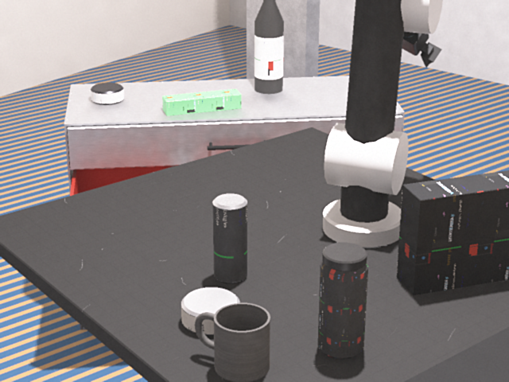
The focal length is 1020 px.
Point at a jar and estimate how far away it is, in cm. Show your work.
Pixel: (343, 300)
Edge pixels: (341, 358), (345, 243)
Size in pixels = sqrt((345 - 341)^2 + (358 - 243)^2) = 115 px
Physical size: about 15.9 cm
Distance from the camera = focal length * physical size / size in pixels = 1020 * 15.9 / 115 = 141.0 cm
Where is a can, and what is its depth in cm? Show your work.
Pixel: (230, 238)
Edge pixels: (229, 193), (229, 283)
Size in pixels = 283 - 193 = 90 px
Physical size: about 14.1 cm
Distance from the camera = focal length * physical size / size in pixels = 1020 * 14.1 / 90 = 159.8 cm
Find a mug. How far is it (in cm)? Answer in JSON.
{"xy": [238, 347], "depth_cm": 133.2}
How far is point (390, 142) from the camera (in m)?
1.657
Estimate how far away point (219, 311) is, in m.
1.373
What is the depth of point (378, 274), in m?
1.625
